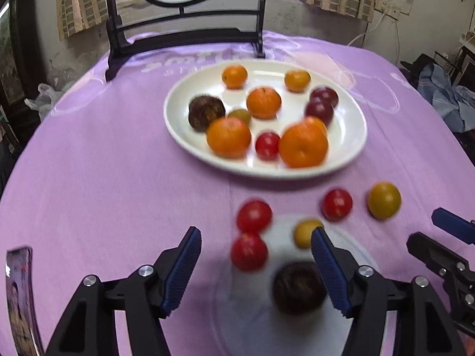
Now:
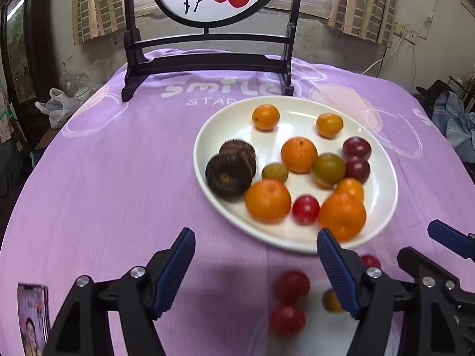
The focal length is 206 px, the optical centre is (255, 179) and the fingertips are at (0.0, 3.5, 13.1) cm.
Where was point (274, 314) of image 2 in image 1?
[236, 246]
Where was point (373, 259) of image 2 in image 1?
[343, 193]
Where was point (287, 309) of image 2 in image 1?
[247, 236]
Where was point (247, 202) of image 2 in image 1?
[207, 137]
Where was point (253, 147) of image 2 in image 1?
[221, 100]
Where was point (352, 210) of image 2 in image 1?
[310, 136]
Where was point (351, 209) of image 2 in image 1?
[309, 135]
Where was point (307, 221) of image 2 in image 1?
[269, 154]
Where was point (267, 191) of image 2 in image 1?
[226, 126]
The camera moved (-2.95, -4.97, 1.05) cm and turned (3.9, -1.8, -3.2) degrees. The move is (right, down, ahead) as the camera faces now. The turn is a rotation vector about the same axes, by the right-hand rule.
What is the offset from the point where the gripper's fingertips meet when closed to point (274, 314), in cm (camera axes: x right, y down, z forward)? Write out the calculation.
In image 1: (236, 246)
Lens distortion: too large to triangulate
Depth by eye ≈ 13.8 cm
Right of the camera ≈ 1.6 cm
Down from the camera ≈ 10.7 cm
From the fingertips = (right, down, depth) - fingertips = (1.6, 10.7, 13.8) - (0.0, 3.5, 13.1) = (1.6, 7.2, 0.7) cm
Would closing now pinch that exact spot? no
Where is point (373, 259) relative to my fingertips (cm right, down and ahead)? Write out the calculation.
In image 1: (343, 193)
Lens distortion: too large to triangulate
Depth by eye ≈ 16.3 cm
Right of the camera ≈ 11.3 cm
Down from the camera ≈ 7.7 cm
From the fingertips = (right, down, depth) - fingertips = (11.3, 7.7, 16.3) - (0.0, 3.5, 13.1) = (11.3, 4.2, 3.2) cm
Would closing now pinch that exact spot? no
